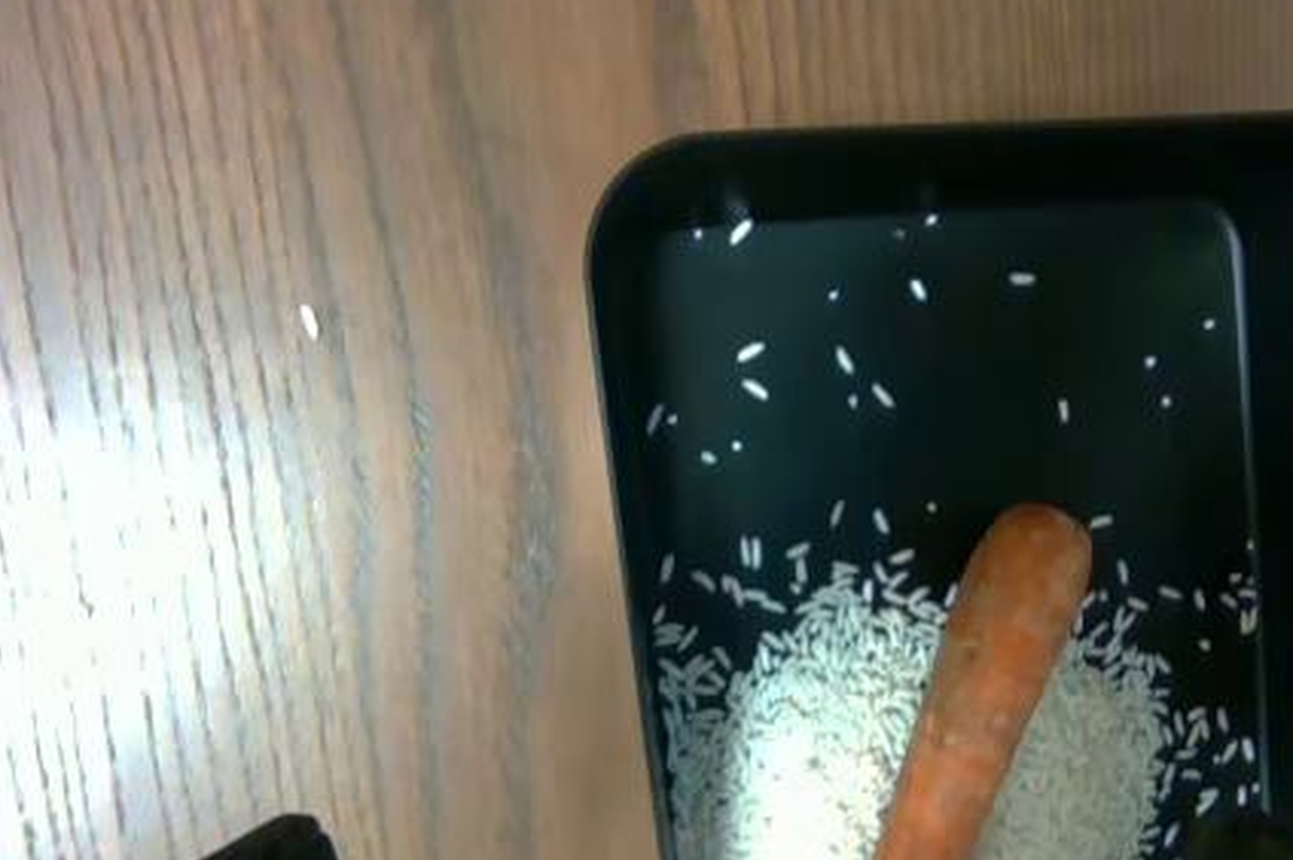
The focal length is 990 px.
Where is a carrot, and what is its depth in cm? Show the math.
Pixel: (1026, 584)
Opposite edges: (910, 749), (1002, 780)
Size in the image = √((1002 - 910)² + (780 - 749)²) = 97 px
True size ≈ 2.2 cm
Distance = focal length · true size / size in the image = 990 · 2.2 / 97 = 22.5 cm
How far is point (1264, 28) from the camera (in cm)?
26.3
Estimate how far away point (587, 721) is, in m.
0.23
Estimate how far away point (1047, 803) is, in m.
0.26
